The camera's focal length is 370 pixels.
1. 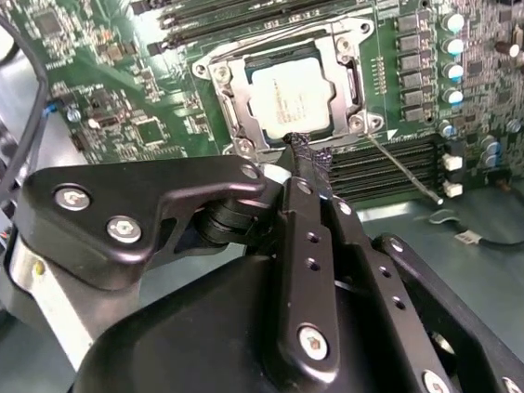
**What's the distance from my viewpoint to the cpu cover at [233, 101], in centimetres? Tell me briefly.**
It's about 21.5 cm away.

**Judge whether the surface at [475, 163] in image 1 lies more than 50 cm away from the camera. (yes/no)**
no

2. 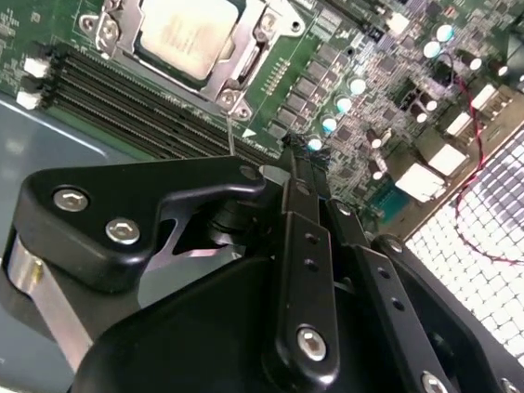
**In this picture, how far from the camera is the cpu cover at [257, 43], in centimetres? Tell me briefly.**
Close to 18.9 cm.

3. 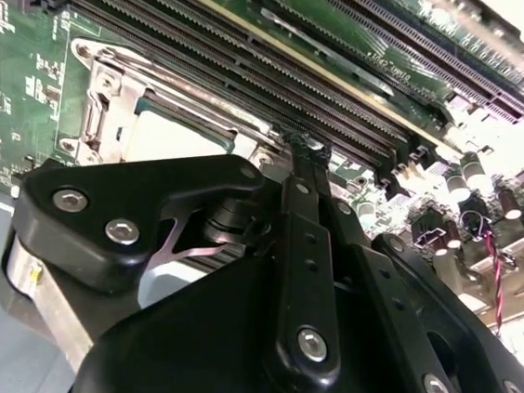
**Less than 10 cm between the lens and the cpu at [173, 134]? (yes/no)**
no

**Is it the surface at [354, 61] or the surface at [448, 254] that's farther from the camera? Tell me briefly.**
It's the surface at [448, 254].

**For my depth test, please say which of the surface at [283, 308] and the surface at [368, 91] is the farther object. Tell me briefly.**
The surface at [368, 91], I'd say.

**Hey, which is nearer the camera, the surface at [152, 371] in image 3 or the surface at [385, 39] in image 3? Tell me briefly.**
The surface at [152, 371] in image 3, I think.

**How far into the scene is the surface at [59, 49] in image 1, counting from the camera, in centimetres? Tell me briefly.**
Its depth is about 21.0 cm.

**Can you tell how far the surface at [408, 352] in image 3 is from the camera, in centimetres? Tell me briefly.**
The depth is 6.8 cm.

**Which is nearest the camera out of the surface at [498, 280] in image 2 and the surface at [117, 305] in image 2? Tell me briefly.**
The surface at [117, 305] in image 2 is nearer the lens.

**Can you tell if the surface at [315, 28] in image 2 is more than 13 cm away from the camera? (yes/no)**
yes

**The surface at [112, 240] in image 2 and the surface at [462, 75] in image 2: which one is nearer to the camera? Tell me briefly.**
The surface at [112, 240] in image 2 is nearer.

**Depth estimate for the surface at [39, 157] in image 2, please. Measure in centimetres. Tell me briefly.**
I'd say 19.9 cm.

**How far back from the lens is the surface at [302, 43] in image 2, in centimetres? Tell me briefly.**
Roughly 19.2 cm from the viewpoint.

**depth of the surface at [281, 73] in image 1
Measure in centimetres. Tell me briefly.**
Close to 20.2 cm.

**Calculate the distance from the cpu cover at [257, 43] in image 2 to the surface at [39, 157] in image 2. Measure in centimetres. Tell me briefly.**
Looks like 13.1 cm.

